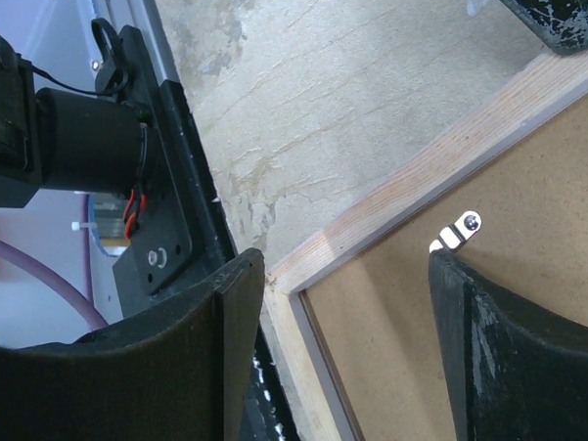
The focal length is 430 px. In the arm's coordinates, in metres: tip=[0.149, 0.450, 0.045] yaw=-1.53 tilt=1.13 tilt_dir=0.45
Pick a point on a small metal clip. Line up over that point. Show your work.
Small metal clip: at (460, 231)
Going straight down, the gripper lands at: (387, 256)
Error right in the image ≈ 0.031 m
Error up in the image ≈ 0.009 m
Image right, in the arm's axes = (cos(yaw), sin(yaw)) = (cos(-1.53), sin(-1.53)) = (0.041, -0.999)
Image up, in the arm's axes = (-sin(yaw), cos(yaw)) = (0.999, 0.041)
Move = error right · image right + error up · image up = 0.031 · (0.041, -0.999) + 0.009 · (0.999, 0.041) = (0.010, -0.031) m
Target = tip + move = (0.149, 0.450) + (0.010, -0.031) = (0.159, 0.419) m
Length of the move = √(0.010² + (-0.031)²) = 0.033 m
Lined up before the move (within 0.02 m)? 0.033 ≥ 0.02, so no
